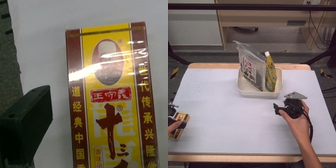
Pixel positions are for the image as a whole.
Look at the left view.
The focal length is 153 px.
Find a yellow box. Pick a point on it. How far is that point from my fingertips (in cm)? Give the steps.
Where the fingertips would meet: pixel (109, 94), depth ≈ 11.4 cm
Yellow box: pixel (110, 97), depth ≈ 10.6 cm
Ahead = object depth - fingertip depth = 10.6 - 11.4 = -0.8 cm
Right of the fingertips ≈ 0.0 cm
Down from the fingertips ≈ 0.2 cm
Straight-line distance = √(ahead² + right² + down²) = √((-0.8)² + 0.0² + 0.2²) = 0.8 cm
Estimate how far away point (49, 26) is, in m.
0.141
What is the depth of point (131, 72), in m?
0.105
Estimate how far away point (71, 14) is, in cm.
14.0
